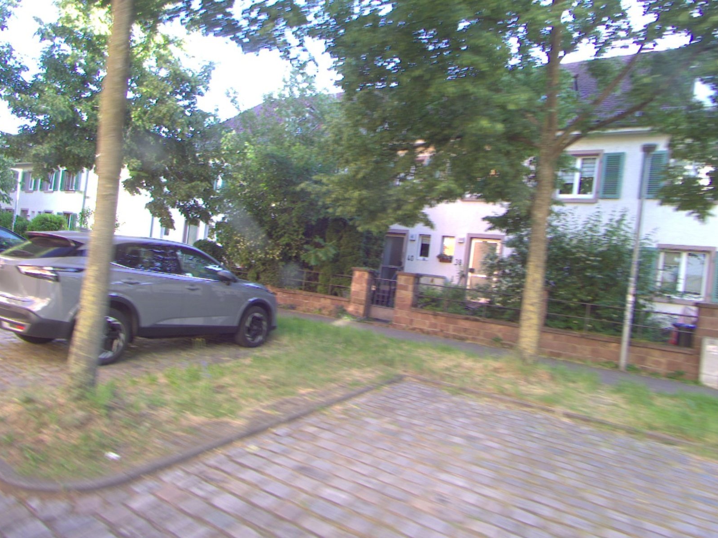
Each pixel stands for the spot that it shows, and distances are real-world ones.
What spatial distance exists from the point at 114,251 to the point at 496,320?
9.73 meters

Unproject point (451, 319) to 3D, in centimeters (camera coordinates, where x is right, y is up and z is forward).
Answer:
(242, -129, 1171)

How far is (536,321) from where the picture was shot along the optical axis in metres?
7.42

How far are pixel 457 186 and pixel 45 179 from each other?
431 inches

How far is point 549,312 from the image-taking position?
1112 cm

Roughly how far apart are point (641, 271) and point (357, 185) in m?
7.13

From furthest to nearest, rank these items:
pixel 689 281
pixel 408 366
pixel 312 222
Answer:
1. pixel 312 222
2. pixel 689 281
3. pixel 408 366

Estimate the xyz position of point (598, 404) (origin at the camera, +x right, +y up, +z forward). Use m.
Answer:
(3.26, -1.79, 6.13)

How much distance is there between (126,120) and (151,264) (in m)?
2.87

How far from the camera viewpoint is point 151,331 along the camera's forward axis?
19.3ft

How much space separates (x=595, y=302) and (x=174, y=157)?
42.7ft

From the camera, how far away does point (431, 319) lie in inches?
472

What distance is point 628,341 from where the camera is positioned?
959cm

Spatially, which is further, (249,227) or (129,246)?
(249,227)

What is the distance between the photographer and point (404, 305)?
12400 mm

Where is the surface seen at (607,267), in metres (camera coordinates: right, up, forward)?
(5.92, 0.02, 10.80)

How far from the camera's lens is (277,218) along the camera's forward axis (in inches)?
604

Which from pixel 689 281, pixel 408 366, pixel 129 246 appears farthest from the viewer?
pixel 689 281

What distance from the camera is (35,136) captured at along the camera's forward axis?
1207 centimetres

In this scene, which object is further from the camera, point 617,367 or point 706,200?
point 617,367

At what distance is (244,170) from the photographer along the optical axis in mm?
13374

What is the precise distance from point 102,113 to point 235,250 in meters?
11.9
